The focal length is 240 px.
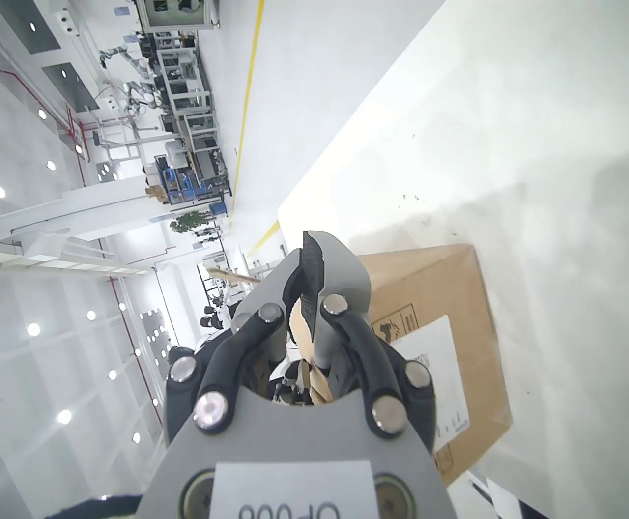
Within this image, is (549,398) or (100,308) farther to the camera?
(100,308)

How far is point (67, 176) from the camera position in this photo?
5.707 m

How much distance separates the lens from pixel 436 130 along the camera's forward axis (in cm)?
23.9

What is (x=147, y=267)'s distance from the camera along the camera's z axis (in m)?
7.515

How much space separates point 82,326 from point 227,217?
4.716 meters

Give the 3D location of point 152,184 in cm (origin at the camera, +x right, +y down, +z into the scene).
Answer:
(-376.9, -164.5, 571.0)

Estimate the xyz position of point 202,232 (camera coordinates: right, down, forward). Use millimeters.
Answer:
(-3290, -575, 7499)

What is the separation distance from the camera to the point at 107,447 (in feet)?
17.018

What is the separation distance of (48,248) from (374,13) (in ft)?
23.044

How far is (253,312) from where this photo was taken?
8.9 centimetres

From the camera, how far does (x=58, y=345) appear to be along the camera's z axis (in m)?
4.898

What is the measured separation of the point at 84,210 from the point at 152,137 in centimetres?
246.2

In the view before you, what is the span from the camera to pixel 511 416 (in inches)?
10.05

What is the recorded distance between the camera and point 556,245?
0.579 feet

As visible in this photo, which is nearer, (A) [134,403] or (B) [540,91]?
(B) [540,91]

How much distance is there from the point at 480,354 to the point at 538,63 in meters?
0.267

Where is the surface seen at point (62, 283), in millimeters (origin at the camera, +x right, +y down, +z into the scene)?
(-6116, 817, 5620)

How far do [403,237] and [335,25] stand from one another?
1337 mm

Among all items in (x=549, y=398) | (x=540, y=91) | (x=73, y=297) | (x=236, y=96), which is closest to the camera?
(x=540, y=91)

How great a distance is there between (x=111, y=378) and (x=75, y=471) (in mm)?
2397

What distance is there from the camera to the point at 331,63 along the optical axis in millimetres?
1219

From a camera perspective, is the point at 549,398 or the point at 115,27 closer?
the point at 549,398

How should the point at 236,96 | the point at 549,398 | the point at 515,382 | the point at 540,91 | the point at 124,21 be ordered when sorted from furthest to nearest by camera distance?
the point at 124,21, the point at 236,96, the point at 515,382, the point at 549,398, the point at 540,91
